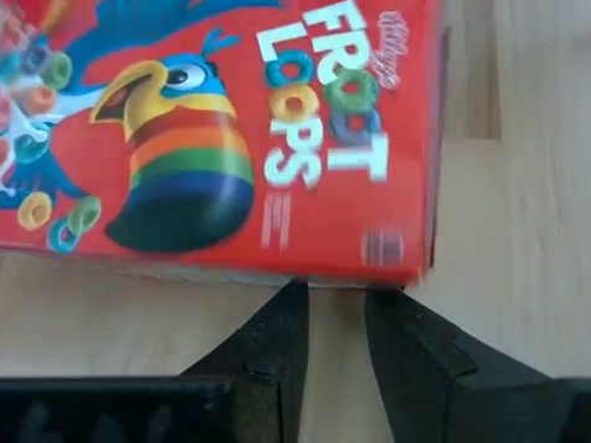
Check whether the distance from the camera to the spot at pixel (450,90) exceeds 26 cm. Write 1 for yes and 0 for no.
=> 0
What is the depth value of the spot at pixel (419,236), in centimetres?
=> 7.2 cm
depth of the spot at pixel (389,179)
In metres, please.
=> 0.077 m
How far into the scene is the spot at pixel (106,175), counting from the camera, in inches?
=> 3.4 in
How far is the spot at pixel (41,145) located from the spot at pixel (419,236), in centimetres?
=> 8.6 cm
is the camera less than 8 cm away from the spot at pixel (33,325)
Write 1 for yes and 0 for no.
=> 0
